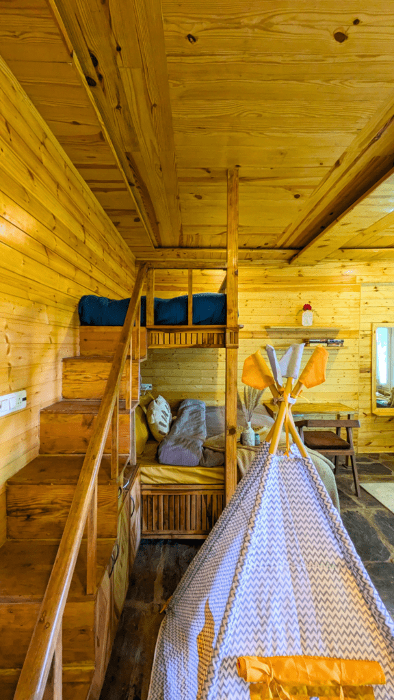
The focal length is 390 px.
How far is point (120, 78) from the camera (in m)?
2.034
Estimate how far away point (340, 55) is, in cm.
190.9
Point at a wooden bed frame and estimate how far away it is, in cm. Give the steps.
Location: (200, 498)
Edge pixels: (183, 534), (228, 171)
Apparent size = √((228 - 183)² + (534 - 171)²) = 366 px
Real size ≈ 272.9 cm
Distance from the camera = focal length × real size / apparent size = 390 × 272.9 / 366 = 290.8 cm
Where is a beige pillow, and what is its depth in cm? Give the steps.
Location: (159, 418)
Edge pixels: (159, 396), (159, 441)
Apparent size = 441 - 396 = 45 px
Real size ≈ 40.5 cm
Distance from the camera = focal length × real size / apparent size = 390 × 40.5 / 45 = 351.0 cm
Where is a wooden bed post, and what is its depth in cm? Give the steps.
Location: (230, 336)
Edge pixels: (227, 501), (232, 168)
Apparent size = √((232 - 227)² + (501 - 168)²) = 333 px
Real size ≈ 237.3 cm
Distance from the camera = focal length × real size / apparent size = 390 × 237.3 / 333 = 277.9 cm
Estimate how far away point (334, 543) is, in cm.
159.5
